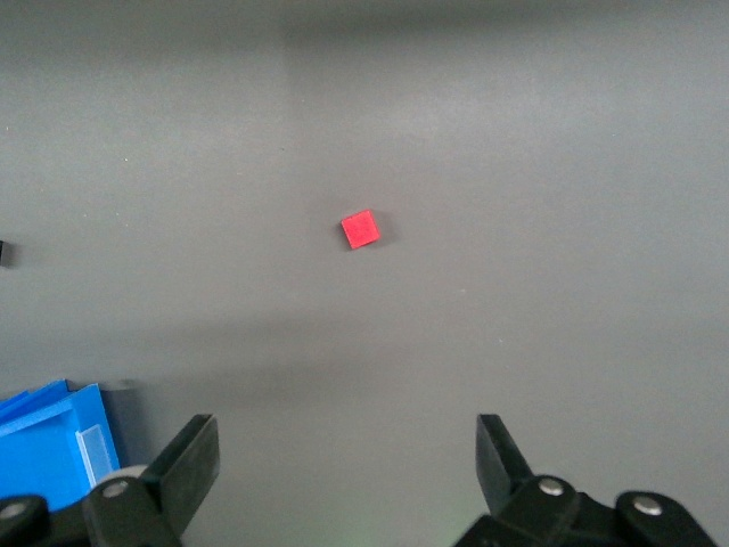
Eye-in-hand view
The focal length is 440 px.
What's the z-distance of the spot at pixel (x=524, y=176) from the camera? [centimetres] 54.5 cm
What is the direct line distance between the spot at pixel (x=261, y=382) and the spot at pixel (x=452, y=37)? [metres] 0.502 m
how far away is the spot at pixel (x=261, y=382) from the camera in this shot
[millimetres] 606 mm
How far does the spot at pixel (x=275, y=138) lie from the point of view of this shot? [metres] 0.540 m
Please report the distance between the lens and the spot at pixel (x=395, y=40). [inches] 20.3 in
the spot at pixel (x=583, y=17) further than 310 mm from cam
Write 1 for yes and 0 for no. 1
